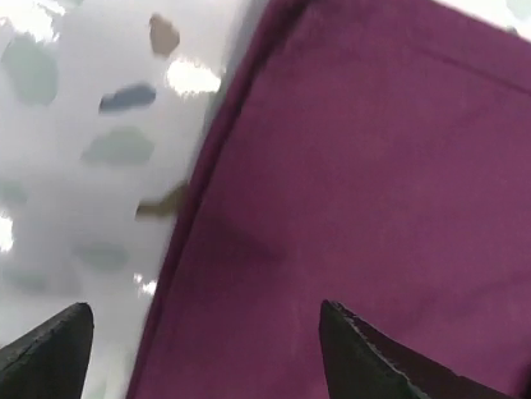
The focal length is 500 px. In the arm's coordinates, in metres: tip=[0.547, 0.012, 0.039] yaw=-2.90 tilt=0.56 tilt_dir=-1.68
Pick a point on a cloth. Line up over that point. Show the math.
Cloth: pixel (411, 166)
Where the gripper would land: (196, 281)
Error right in the picture ≈ 0.074 m
Error up in the picture ≈ 0.036 m
Picture right, in the arm's axes = (cos(yaw), sin(yaw)) = (cos(-2.90), sin(-2.90)) = (-0.971, -0.239)
Picture up, in the arm's axes = (-sin(yaw), cos(yaw)) = (0.239, -0.971)
Move = error right × picture right + error up × picture up = 0.074 × (-0.971, -0.239) + 0.036 × (0.239, -0.971) = (-0.063, -0.053) m
Target = tip + move = (0.547, 0.012) + (-0.063, -0.053) = (0.484, -0.041) m
Distance to move = √((-0.063)² + (-0.053)²) = 0.082 m
Lined up before moving (within 0.02 m)? 0.082 ≥ 0.02, so no
